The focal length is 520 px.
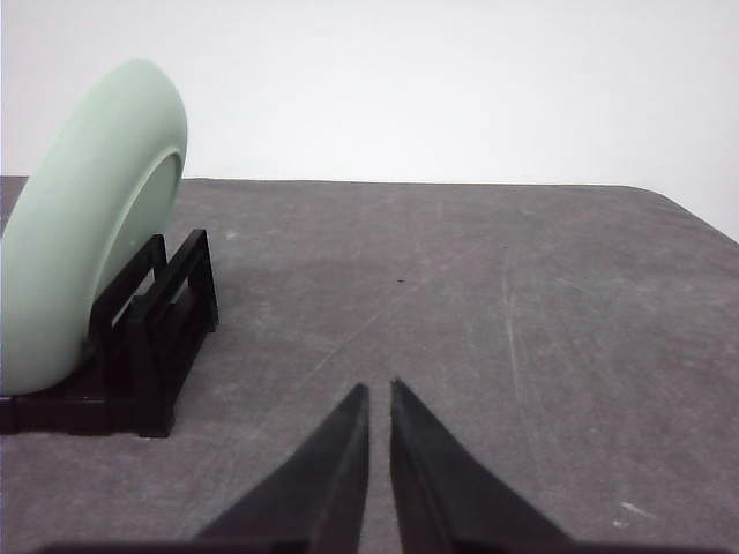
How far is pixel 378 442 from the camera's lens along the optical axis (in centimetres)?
29.7

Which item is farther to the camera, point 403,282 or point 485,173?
point 485,173

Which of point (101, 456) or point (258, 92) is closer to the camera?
point (101, 456)

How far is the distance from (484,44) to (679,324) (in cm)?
41.8

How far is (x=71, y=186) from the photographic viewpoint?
217mm

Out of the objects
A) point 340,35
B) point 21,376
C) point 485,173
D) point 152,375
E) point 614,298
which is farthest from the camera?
point 485,173

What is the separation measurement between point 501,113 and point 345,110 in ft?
0.678

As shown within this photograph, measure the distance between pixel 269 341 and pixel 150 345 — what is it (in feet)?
0.381

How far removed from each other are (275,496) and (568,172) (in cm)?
73.9

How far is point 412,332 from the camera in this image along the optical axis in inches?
15.68

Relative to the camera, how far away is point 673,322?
1.394 ft

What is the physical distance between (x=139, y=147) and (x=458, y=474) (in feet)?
0.741

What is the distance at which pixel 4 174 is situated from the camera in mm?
703

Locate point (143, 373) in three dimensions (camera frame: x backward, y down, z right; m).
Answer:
(-0.277, 0.052, -0.124)

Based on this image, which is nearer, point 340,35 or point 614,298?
point 614,298

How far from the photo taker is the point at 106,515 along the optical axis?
25.0 cm

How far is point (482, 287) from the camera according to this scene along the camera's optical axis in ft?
1.525

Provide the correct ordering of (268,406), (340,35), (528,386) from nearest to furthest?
(268,406) < (528,386) < (340,35)

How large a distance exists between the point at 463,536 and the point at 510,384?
292 millimetres

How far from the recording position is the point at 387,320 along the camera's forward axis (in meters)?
0.412

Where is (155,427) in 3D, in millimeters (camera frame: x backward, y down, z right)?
(-292, 85, -125)

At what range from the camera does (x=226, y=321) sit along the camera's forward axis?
401 mm

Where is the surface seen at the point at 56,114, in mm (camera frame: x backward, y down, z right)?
(-673, -206, -415)
